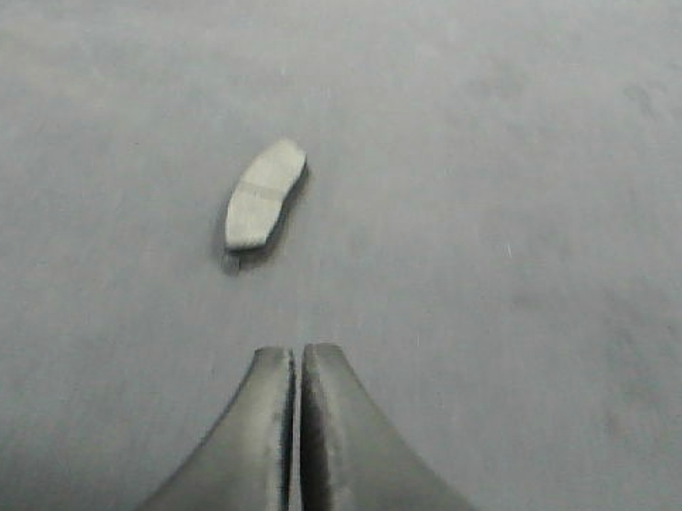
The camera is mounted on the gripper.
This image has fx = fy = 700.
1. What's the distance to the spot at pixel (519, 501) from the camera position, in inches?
11.4 in, roughly.
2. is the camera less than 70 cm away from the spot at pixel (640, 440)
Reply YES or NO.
YES
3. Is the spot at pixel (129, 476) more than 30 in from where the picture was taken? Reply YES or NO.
NO
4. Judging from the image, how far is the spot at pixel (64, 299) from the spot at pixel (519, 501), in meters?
About 0.255 m.
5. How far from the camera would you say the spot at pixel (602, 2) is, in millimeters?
Looks like 659 mm.
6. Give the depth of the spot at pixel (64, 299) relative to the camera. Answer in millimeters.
That's 386 mm.
